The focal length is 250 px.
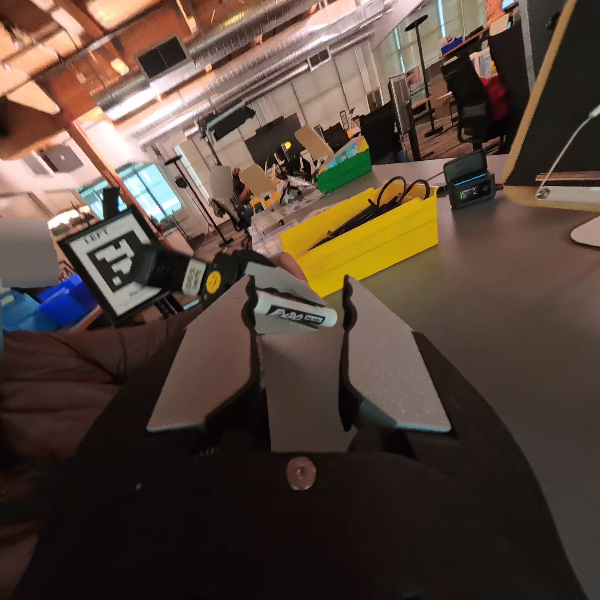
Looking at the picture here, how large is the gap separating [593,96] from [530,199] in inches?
3.87

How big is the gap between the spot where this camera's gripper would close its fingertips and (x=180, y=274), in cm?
16.9

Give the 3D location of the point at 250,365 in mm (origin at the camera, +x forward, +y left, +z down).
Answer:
(78, 15, 20)

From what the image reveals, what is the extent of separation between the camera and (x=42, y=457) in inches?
11.80

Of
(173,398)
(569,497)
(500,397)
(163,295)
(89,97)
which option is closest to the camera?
(173,398)

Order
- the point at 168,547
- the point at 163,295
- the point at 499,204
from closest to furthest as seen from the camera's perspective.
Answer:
the point at 168,547, the point at 499,204, the point at 163,295

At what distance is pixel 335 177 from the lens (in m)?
1.278

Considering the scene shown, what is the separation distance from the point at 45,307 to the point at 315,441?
2.021 metres

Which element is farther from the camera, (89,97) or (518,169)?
(89,97)

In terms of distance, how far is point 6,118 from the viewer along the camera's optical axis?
384.6cm

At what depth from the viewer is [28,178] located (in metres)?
4.355

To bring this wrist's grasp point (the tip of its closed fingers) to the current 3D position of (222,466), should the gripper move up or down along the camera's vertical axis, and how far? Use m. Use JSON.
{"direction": "down", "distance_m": 0.047}

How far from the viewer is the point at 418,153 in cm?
170.5

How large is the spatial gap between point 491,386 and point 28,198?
642.1 centimetres

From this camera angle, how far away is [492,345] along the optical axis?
0.867ft

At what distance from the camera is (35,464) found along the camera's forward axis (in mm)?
289

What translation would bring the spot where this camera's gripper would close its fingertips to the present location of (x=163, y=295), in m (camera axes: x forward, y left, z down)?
(0.653, 0.436, -0.001)

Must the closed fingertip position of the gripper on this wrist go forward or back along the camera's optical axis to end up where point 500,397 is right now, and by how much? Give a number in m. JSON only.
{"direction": "forward", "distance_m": 0.070}

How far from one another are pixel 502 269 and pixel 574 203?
0.104 m

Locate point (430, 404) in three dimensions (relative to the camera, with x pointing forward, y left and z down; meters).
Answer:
(0.067, -0.035, 0.028)

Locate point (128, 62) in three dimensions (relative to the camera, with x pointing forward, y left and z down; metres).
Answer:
(3.853, 2.628, -3.633)

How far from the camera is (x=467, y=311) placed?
1.031 ft

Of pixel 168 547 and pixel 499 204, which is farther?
pixel 499 204

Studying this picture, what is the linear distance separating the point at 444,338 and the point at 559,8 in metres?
0.836

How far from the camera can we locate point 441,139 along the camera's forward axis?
4.759m

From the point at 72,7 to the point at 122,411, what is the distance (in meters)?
4.832

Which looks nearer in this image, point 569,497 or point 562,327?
point 569,497
